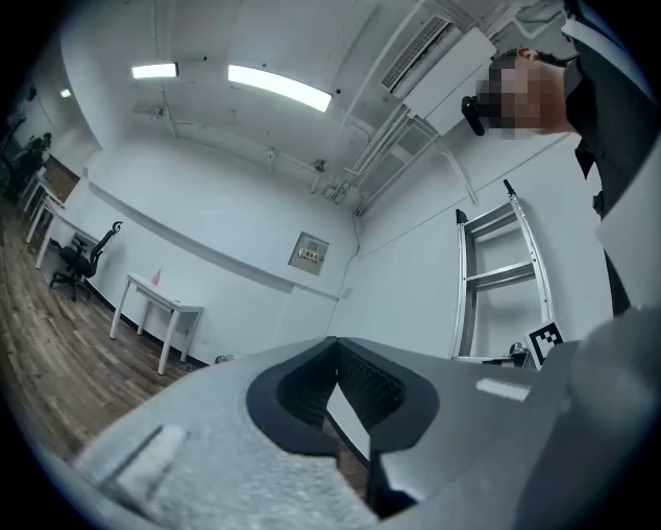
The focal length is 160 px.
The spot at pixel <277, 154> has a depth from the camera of 1.91 metres.
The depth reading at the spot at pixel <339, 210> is 2.57 metres.
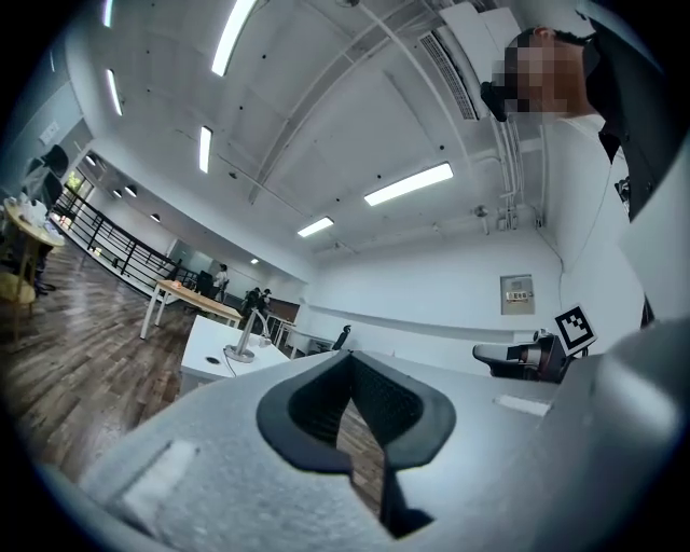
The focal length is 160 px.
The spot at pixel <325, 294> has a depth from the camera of 4.47 metres.
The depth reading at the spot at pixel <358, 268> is 3.98 metres.
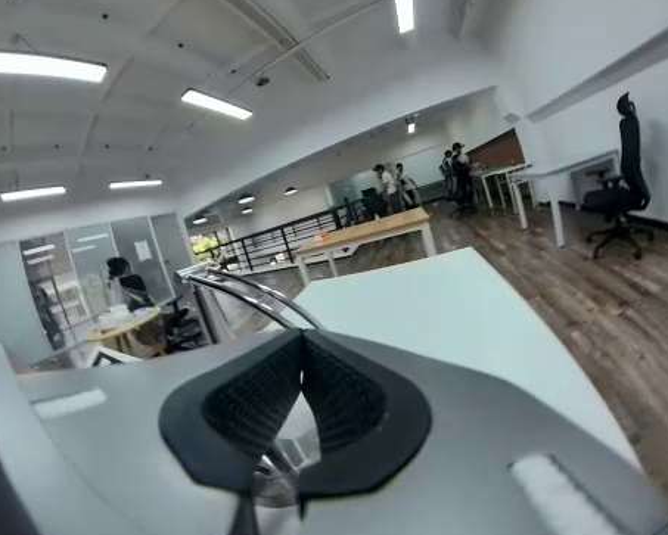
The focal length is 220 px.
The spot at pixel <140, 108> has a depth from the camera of 2.23 metres.
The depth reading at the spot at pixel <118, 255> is 3.84 metres.
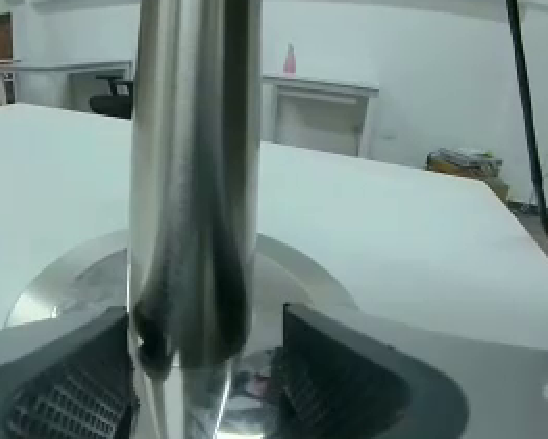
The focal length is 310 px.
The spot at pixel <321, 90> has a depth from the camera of 1.88 metres.
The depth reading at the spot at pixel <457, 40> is 1.90 metres.
